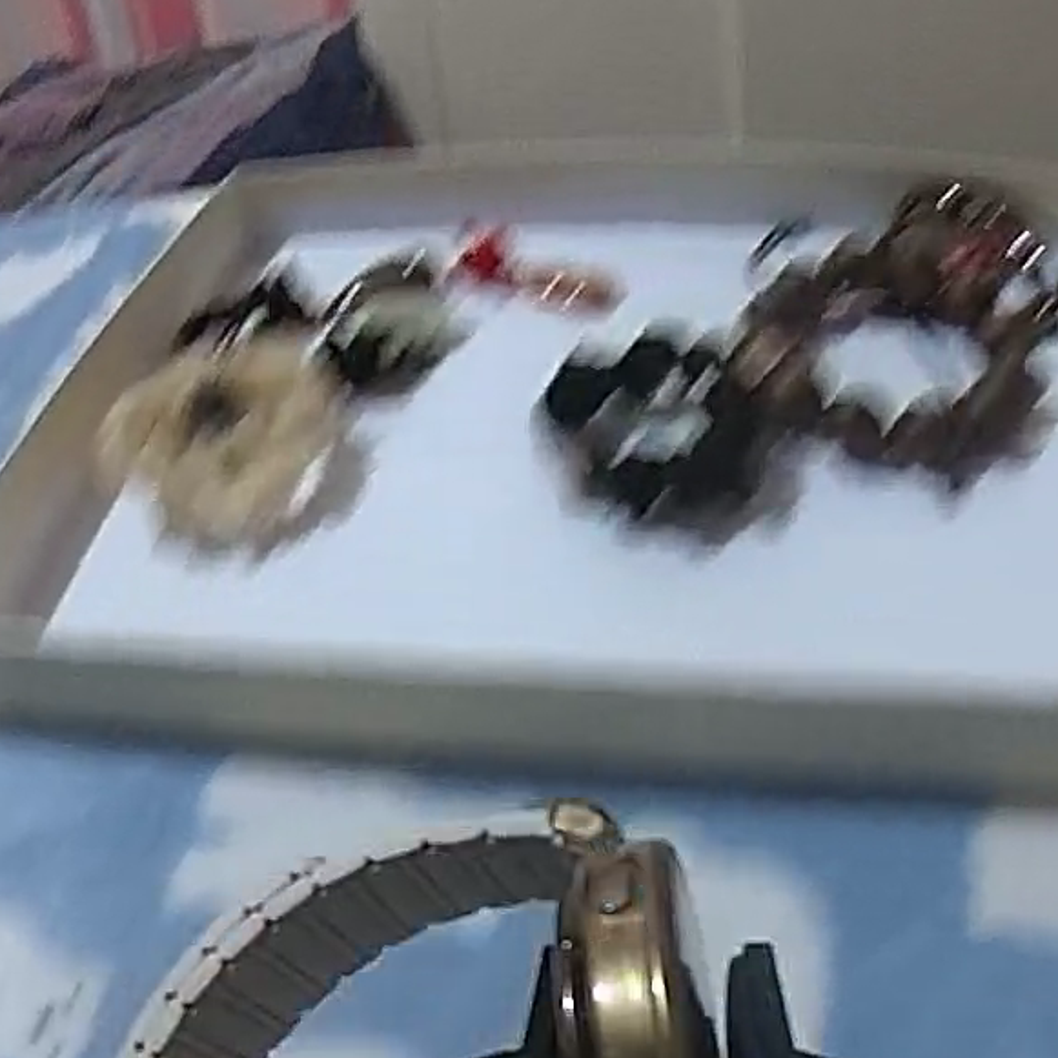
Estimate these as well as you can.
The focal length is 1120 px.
Query: If a lamp at the camera lit two equally pale objects, which would get less light, the black scrunchie at [671, 443] or the watch at [630, 1027]?
Result: The black scrunchie
Query: Towing the black scrunchie at [671, 443] and the watch at [630, 1027] away from the lens together, is the watch at [630, 1027] the trailing one?
Result: Yes
